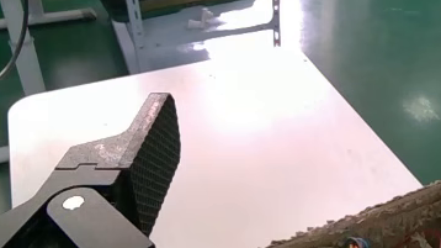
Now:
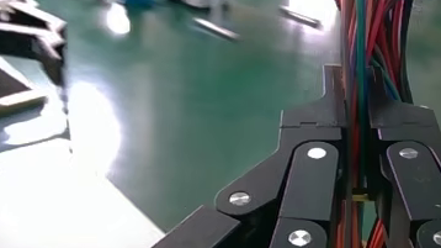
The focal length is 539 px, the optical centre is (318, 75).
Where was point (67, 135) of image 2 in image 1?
[274, 26]
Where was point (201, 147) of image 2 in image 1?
[393, 53]
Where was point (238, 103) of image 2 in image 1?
[433, 11]
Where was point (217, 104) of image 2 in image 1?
[411, 10]
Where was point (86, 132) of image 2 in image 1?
[285, 25]
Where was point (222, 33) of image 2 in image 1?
out of view
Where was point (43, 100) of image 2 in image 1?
out of view
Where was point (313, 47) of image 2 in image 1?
out of view
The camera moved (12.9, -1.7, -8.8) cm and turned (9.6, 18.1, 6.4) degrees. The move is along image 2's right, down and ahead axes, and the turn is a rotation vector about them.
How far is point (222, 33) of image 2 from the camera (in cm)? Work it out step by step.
Same point in image 1: out of view, so can't triangulate
Depth ≈ 414.3 cm
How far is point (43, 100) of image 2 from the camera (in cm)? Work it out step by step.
Same point in image 1: out of view, so can't triangulate
Depth ≈ 186.6 cm
